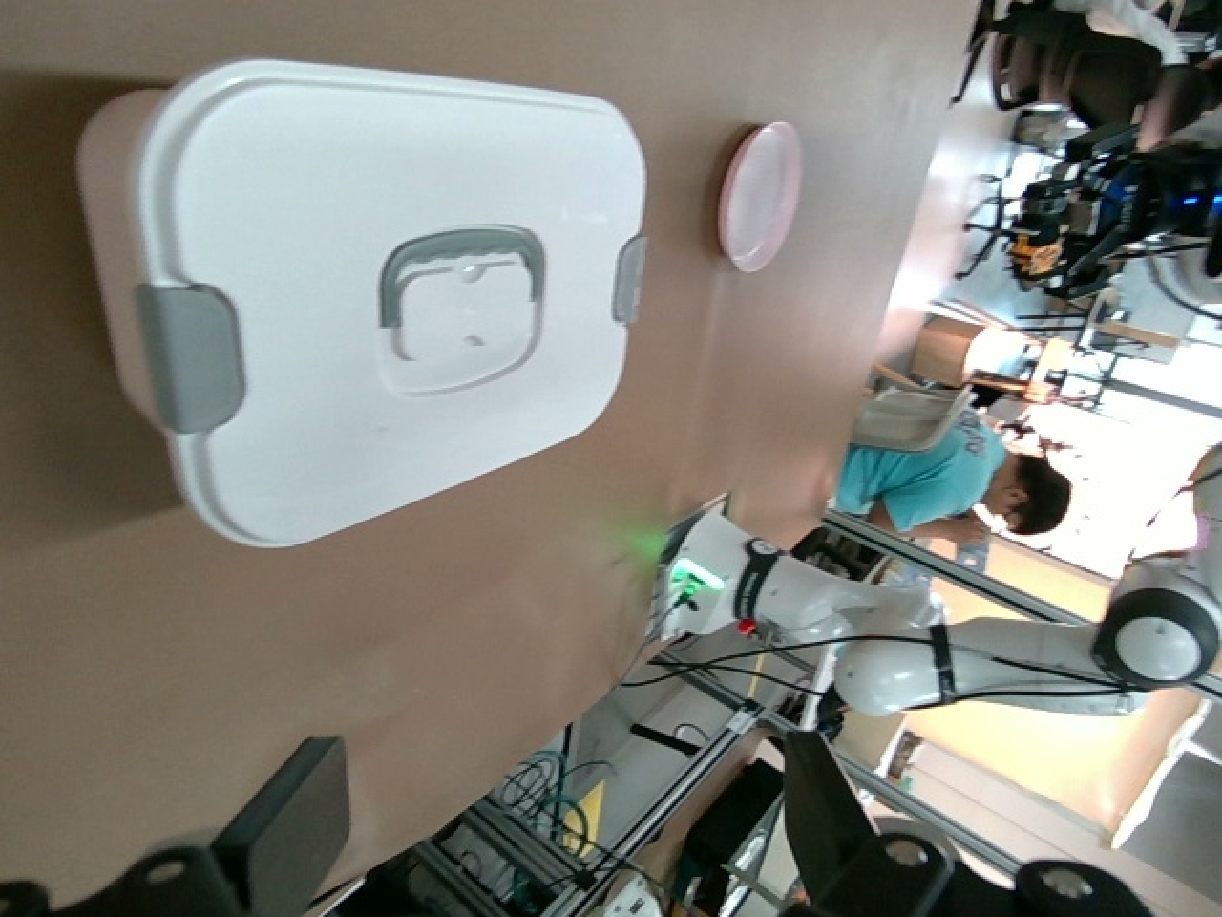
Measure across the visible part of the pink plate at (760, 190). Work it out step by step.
Actual size ≈ 17.6 cm
Opposite edges: (741, 270), (777, 123)
Size in pixels = √((777 − 741)² + (270 − 123)²) = 151 px
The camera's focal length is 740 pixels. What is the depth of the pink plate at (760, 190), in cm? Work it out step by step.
Depth = focal length × actual size ÷ size in pixels = 740 × 17.6 ÷ 151 = 86.3 cm
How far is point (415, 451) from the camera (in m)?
0.434
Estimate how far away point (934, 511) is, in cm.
206.9
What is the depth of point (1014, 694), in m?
0.867
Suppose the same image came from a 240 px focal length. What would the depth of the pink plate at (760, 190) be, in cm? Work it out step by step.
Depth = focal length × actual size ÷ size in pixels = 240 × 17.6 ÷ 151 = 28.0 cm
